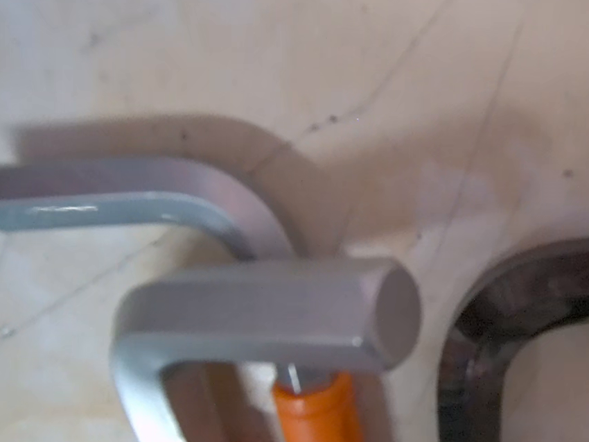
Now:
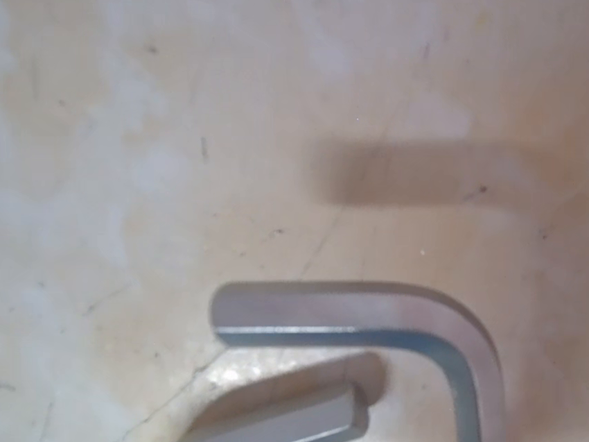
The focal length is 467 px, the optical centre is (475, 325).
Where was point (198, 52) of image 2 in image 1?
out of view
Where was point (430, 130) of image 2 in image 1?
out of view
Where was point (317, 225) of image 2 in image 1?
out of view
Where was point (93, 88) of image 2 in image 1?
out of view
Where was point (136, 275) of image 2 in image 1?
out of view
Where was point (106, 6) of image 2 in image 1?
out of view
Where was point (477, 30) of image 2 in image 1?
out of view
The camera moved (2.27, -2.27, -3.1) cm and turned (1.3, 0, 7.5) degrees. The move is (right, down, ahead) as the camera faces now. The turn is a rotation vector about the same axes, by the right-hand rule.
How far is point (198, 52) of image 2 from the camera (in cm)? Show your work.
Same point in image 1: out of view, so can't triangulate
Depth ≈ 7.7 cm
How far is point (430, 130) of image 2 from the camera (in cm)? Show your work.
Same point in image 1: out of view, so can't triangulate
Depth ≈ 8.3 cm
